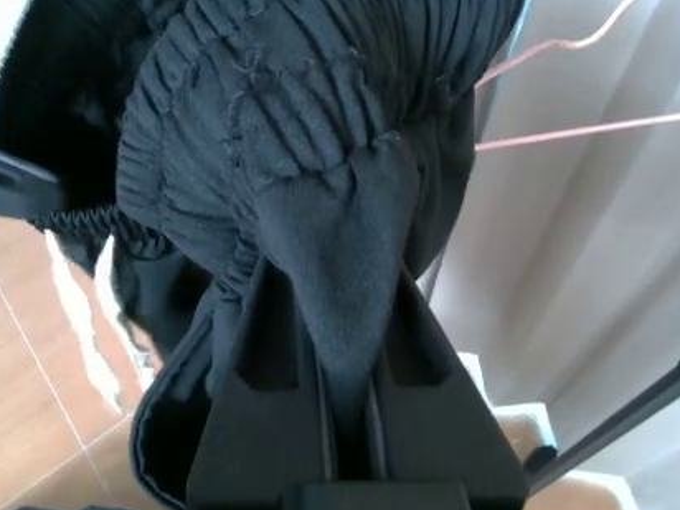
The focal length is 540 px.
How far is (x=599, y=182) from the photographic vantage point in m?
0.736

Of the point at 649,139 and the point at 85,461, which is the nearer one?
the point at 649,139

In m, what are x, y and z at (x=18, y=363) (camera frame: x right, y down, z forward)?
(-0.813, 0.278, 1.253)

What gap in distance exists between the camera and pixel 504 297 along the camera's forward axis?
1.095 meters

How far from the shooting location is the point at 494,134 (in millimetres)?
794

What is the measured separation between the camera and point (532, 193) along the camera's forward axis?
0.857 metres

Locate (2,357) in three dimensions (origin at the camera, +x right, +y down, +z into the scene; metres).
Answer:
(-0.864, 0.264, 1.260)

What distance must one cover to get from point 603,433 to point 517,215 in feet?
1.216

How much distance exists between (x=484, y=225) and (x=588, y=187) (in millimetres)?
207

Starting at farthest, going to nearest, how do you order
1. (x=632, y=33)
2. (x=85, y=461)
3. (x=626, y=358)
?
1. (x=85, y=461)
2. (x=626, y=358)
3. (x=632, y=33)

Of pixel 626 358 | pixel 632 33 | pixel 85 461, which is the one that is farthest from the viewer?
pixel 85 461

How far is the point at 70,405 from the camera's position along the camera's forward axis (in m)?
1.209

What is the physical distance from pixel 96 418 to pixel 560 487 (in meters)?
1.051

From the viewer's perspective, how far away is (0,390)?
1.210 m

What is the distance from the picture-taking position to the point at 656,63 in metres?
0.596

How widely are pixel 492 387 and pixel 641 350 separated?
16.34 inches

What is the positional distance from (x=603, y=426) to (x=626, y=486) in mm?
648

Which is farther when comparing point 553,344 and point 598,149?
point 553,344

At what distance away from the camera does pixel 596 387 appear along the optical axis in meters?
1.016

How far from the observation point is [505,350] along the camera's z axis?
3.736 ft

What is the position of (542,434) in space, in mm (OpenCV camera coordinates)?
(447, 403, 1239)

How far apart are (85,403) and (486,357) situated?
954mm

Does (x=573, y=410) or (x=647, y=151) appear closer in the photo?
(x=647, y=151)
